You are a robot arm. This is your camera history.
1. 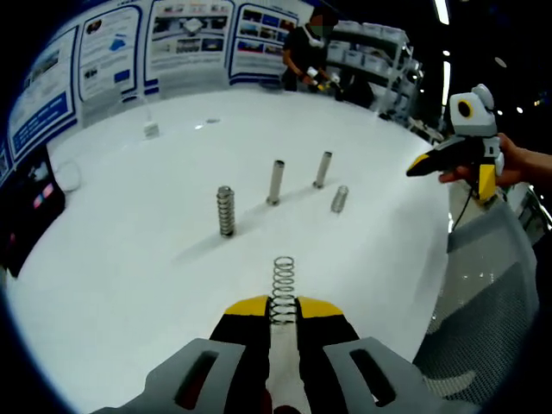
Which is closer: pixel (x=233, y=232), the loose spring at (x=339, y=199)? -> Pixel (x=233, y=232)
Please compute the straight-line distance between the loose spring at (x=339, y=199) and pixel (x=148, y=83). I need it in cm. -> 211.4 centimeters
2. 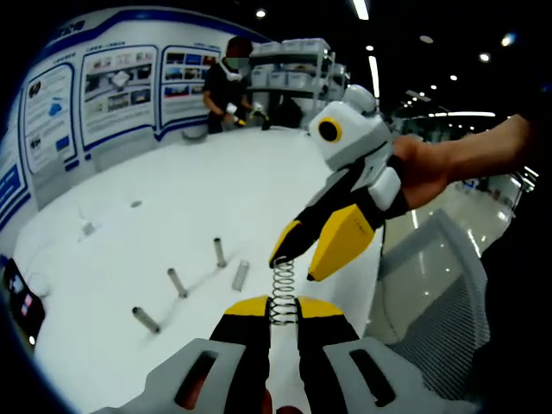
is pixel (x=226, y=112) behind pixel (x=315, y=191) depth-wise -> Yes
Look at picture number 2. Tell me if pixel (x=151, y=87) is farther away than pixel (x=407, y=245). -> Yes
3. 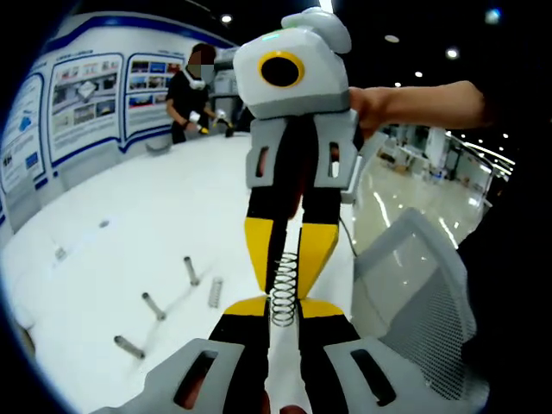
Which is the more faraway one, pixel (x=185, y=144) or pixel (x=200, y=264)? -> Pixel (x=185, y=144)
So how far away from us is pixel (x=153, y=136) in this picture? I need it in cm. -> 185.3 centimeters
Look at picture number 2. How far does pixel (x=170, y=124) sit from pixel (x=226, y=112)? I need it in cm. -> 117.7 centimeters
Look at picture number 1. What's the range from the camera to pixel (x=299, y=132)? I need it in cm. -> 44.4 centimeters
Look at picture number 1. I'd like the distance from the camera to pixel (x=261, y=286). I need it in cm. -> 15.3 centimeters
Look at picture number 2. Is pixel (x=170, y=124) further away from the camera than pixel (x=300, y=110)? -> No
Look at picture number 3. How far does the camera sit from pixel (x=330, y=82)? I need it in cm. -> 8.9 centimeters
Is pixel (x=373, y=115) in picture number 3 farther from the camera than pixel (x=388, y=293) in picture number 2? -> No
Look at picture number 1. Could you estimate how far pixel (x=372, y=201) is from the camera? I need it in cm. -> 27.5 centimeters
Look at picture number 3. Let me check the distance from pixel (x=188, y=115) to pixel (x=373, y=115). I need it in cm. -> 142.2 centimeters
